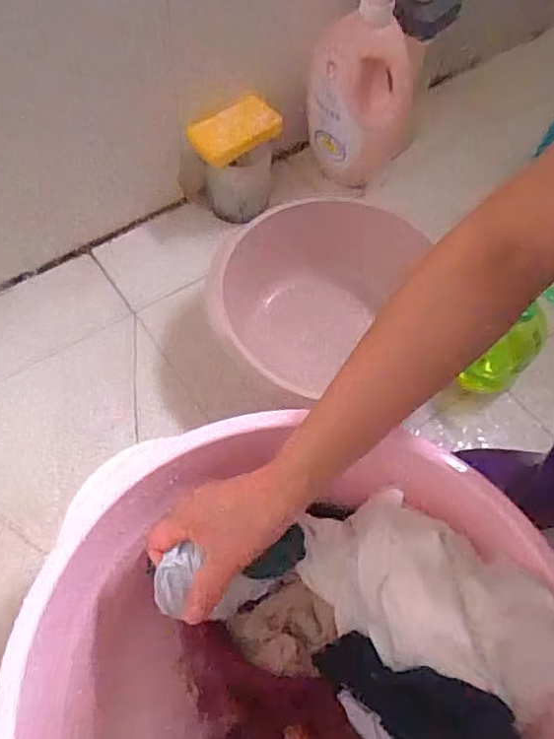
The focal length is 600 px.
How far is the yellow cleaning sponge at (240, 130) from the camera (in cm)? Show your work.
Edges: (195, 153), (274, 108)
Real span ≈ 10.9 cm
Apparent span = sqrt((274 - 195)^2 + (153 - 108)^2) = 91 px
Distance = focal length * real span / apparent span = 600 * 10.9 / 91 = 71.9 cm
